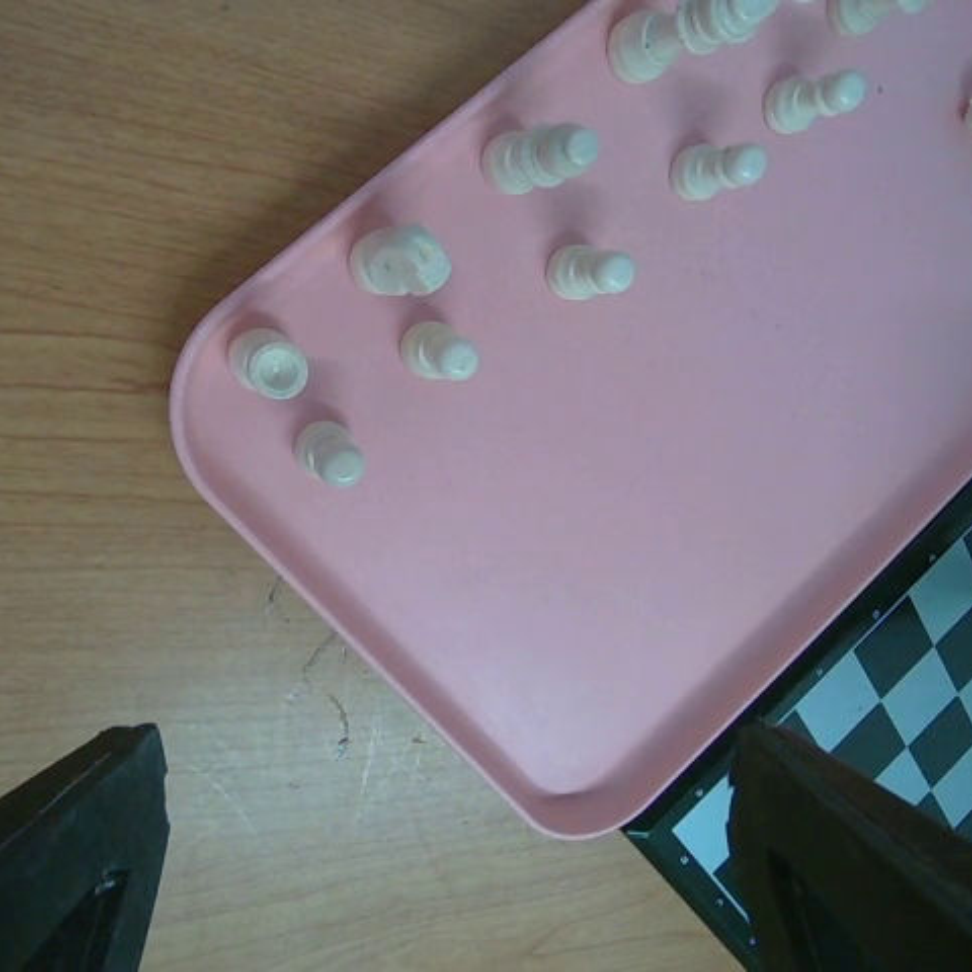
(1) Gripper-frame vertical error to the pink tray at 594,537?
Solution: 0.051 m down
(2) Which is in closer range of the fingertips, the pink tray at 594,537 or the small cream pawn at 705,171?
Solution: the pink tray
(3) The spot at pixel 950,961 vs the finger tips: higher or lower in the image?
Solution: lower
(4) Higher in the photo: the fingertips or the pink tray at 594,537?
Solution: the pink tray at 594,537
